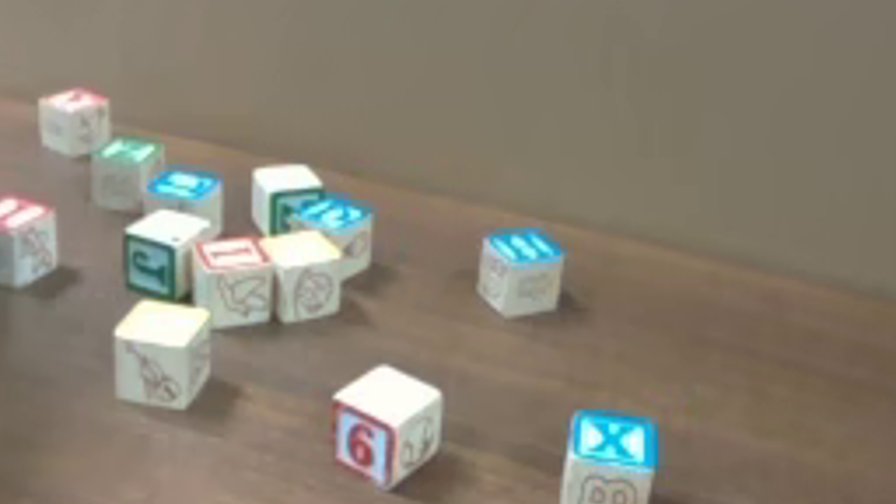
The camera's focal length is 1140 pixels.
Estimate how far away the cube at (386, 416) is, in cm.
42.2
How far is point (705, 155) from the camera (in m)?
0.615
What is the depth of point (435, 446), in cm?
42.8
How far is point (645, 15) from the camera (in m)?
0.599
